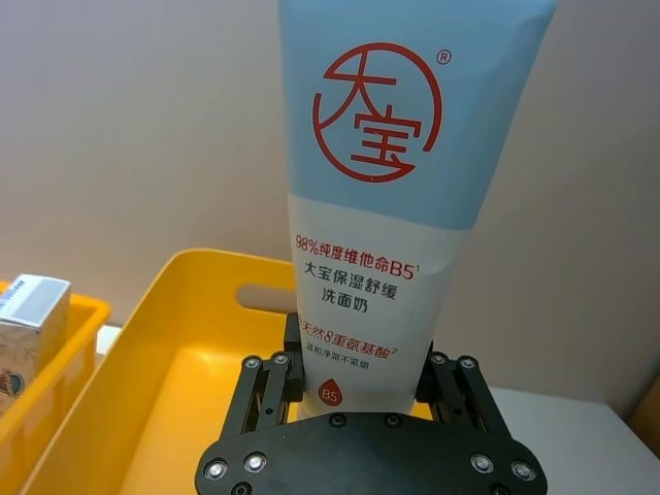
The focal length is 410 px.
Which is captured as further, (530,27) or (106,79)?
(106,79)

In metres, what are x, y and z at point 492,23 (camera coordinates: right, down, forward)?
(0.038, -0.053, 0.095)

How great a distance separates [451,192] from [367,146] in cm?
2.6

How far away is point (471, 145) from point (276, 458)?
99 mm

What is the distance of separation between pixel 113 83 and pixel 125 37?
0.126ft

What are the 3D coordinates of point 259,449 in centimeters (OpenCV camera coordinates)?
(-2.0, 5.6, 11.3)

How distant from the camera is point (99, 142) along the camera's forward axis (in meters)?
0.36

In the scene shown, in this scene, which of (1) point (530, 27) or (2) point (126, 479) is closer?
(1) point (530, 27)

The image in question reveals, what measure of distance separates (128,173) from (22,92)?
0.340 ft

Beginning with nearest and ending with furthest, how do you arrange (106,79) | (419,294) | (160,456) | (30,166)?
(419,294)
(160,456)
(106,79)
(30,166)

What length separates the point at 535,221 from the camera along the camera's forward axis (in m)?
0.42

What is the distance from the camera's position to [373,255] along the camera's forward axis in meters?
0.12

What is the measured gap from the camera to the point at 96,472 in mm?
233

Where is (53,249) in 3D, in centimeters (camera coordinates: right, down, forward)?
(-27.7, 0.2, 39.9)

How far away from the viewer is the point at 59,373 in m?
0.27

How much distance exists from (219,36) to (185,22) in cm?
2.9

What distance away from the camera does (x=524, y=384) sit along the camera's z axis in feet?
1.65

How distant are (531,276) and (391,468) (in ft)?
1.29

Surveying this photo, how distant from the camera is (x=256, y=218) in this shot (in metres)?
0.40

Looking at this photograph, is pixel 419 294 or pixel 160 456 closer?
pixel 419 294

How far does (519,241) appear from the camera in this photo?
1.397ft

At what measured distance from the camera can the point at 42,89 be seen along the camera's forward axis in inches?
13.47

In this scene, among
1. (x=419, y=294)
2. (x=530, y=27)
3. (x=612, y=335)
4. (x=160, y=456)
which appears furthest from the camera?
(x=612, y=335)
